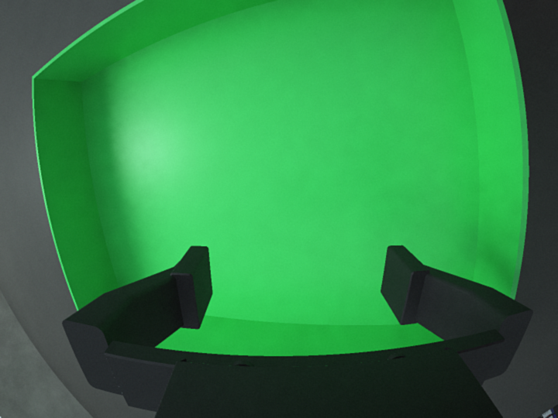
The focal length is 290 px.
Depth estimate for the bin at (x=287, y=160), please. (Unit: mm) Roughly is fine. Reply in plain English. 179 mm or so.
Checking: how far is the bin at (x=287, y=160) from point (x=557, y=293) (mm)? Roughly is fine. Reply in plain English. Somewhere around 230 mm.
What is the true 3D distance from point (x=265, y=169) to point (x=8, y=203) (mm)? Roughly is fine. Reply in plain English. Straight line: 461 mm.
How far back from the lens is point (x=312, y=94) (mm)? Roughly is fine. Reply in plain English. It's about 164 mm away.
Looking at this photo, what's the depth of point (x=246, y=195) (mm)? Roughly is fine. Reply in plain English. 193 mm or so.
